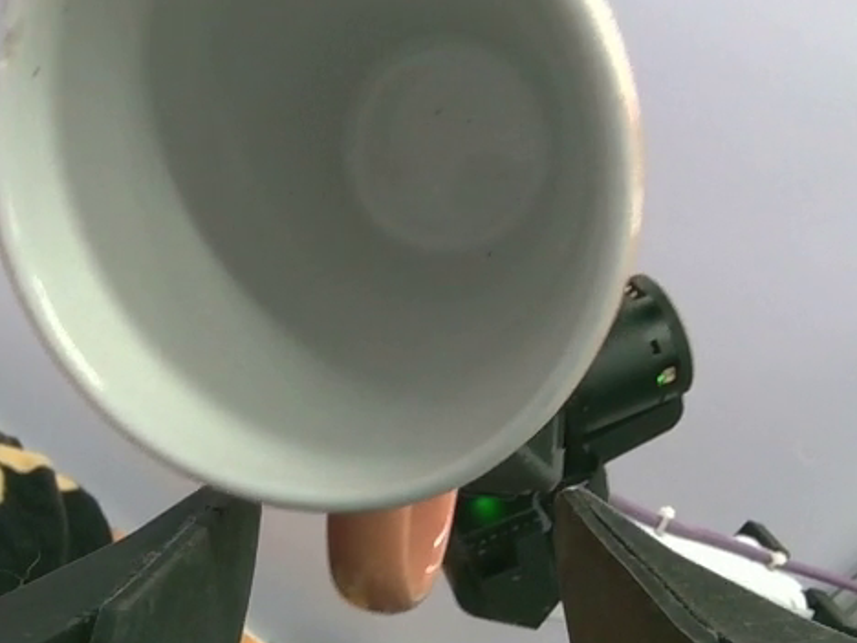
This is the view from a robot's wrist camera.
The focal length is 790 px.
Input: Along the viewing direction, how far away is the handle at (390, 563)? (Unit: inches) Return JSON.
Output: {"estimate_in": 5.4}
